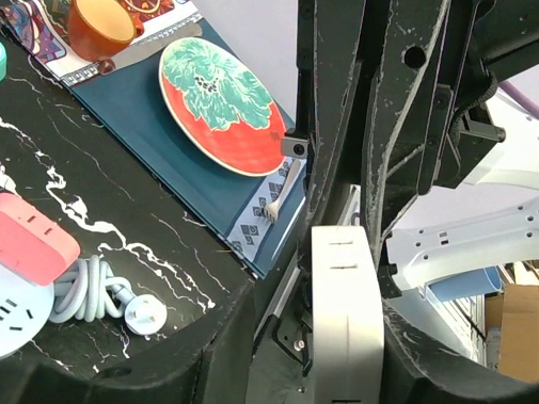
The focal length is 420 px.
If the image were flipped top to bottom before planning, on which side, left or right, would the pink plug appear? Left.
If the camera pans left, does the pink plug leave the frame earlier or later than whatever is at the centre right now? Later.
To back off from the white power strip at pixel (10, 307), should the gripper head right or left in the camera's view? Right.
